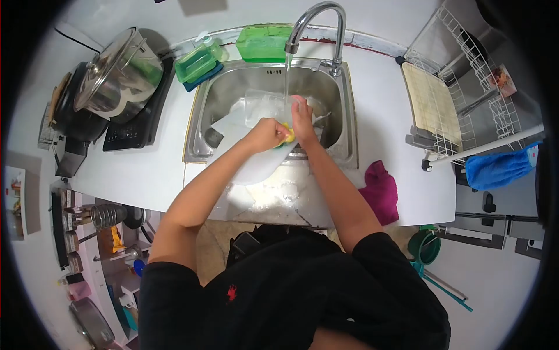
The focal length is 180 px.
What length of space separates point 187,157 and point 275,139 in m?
0.258

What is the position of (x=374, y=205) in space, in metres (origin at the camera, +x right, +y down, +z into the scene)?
(0.236, 0.048, 0.387)

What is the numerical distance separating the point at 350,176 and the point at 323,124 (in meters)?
0.267

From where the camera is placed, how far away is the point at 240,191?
1.398 ft

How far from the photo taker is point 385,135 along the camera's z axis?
1.322 ft

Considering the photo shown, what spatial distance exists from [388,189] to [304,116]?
0.900ft

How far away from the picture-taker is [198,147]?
1.517 ft

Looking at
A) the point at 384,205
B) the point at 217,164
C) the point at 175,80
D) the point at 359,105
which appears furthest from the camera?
the point at 175,80

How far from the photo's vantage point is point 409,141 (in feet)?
1.211

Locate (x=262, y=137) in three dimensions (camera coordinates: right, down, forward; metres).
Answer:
(-0.032, -0.101, 0.368)

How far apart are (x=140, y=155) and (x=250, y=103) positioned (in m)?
0.421

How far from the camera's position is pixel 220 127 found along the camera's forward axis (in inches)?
20.26

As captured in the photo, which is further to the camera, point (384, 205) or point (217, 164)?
point (384, 205)

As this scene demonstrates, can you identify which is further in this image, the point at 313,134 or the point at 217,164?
the point at 313,134

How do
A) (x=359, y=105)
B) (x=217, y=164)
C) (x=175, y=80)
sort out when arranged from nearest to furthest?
1. (x=217, y=164)
2. (x=359, y=105)
3. (x=175, y=80)

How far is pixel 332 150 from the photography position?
0.431 meters

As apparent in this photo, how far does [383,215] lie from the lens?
38.2cm

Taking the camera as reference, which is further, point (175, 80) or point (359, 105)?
point (175, 80)

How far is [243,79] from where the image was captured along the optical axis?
0.531 m

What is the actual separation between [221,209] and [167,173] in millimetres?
208

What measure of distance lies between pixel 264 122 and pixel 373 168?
289 mm

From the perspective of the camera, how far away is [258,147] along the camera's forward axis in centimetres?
36.5

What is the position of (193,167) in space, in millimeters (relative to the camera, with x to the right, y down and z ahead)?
(-228, -49, 448)
